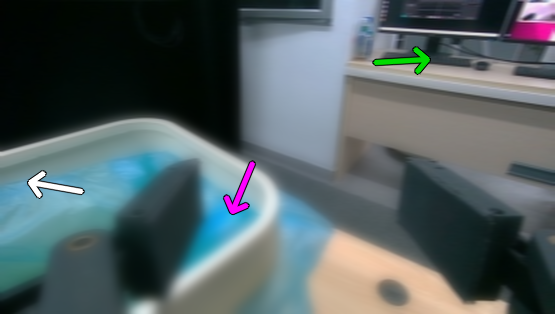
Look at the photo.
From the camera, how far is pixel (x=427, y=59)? About 1.466m.
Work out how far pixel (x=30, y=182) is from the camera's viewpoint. About 0.187m.
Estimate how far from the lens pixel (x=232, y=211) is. About 0.177m.
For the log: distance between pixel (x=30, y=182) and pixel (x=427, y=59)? About 1.673m.
